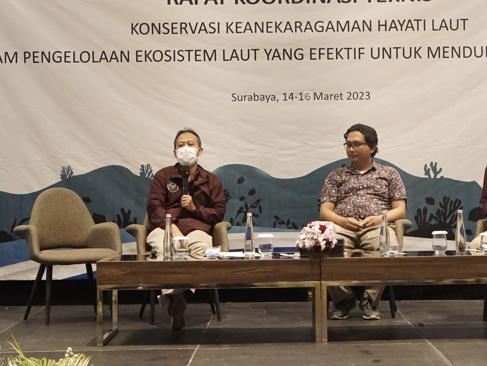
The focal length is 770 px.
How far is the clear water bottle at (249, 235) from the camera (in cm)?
387.5
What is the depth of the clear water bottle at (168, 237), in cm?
378.3
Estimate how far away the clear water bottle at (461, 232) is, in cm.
377.3
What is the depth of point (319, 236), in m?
3.697
